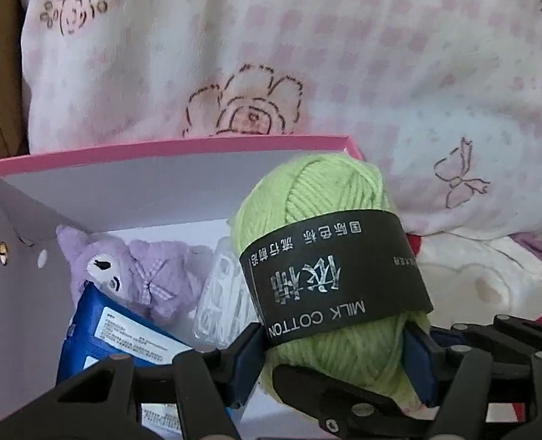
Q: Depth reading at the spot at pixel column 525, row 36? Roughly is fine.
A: approximately 28 cm
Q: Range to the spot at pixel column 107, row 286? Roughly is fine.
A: approximately 26 cm
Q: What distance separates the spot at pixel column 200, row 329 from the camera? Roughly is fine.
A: approximately 28 cm
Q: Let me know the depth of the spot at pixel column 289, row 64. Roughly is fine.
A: approximately 28 cm
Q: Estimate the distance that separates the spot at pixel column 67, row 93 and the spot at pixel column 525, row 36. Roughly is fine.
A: approximately 39 cm
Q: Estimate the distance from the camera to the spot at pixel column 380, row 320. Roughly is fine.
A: approximately 13 cm
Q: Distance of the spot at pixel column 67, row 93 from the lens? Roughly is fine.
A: approximately 25 cm
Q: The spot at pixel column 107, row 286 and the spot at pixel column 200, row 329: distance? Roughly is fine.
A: approximately 8 cm
